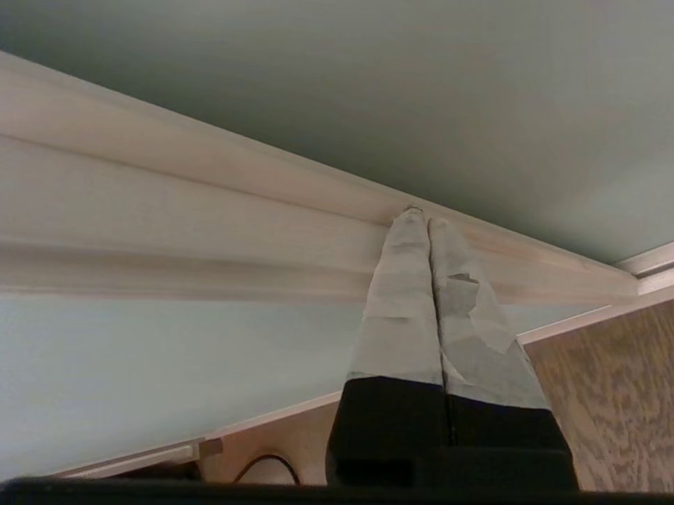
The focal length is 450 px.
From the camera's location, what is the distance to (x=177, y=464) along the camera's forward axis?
1.028m

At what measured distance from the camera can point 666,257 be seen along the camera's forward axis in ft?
1.525

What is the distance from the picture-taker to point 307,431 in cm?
88.1

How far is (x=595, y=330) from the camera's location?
0.577 meters

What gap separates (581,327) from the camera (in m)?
0.585

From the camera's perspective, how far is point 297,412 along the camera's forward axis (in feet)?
2.775

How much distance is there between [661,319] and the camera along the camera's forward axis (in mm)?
530

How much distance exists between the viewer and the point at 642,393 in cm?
53.2

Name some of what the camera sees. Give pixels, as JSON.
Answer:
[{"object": "light vertical frame strip", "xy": [211, 204]}]
